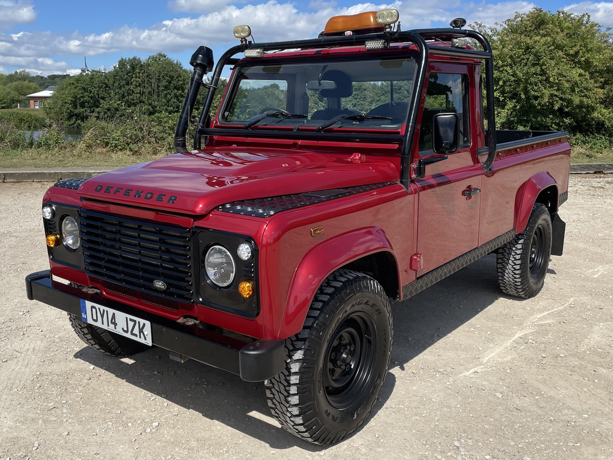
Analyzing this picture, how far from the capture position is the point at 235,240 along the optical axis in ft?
8.29

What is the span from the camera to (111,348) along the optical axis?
13.0 ft

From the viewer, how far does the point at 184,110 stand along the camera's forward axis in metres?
4.42

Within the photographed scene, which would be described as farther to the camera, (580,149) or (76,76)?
(76,76)

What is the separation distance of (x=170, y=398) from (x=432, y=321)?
238cm

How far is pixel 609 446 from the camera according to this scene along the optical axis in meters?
3.11

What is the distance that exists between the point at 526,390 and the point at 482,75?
2340mm

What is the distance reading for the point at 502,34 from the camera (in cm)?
1795

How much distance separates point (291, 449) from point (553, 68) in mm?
15305

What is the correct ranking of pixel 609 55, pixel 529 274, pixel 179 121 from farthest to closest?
pixel 609 55
pixel 529 274
pixel 179 121

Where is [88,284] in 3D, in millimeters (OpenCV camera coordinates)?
(-1293, 324, 3335)

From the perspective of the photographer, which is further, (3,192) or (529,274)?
(3,192)

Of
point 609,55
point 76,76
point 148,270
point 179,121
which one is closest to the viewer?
point 148,270

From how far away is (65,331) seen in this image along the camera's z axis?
14.8ft

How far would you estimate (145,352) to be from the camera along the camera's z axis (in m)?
4.22

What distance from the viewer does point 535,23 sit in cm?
1776

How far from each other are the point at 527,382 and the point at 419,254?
1171 millimetres

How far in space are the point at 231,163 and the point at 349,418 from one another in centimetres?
160

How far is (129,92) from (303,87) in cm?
5452

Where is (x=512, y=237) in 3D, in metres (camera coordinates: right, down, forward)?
(1.82, 0.06, 5.01)

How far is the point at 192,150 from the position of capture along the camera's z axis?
4020 millimetres

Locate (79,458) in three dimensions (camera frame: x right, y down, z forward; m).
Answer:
(-1.18, 1.19, 2.92)

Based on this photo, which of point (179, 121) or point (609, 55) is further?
point (609, 55)
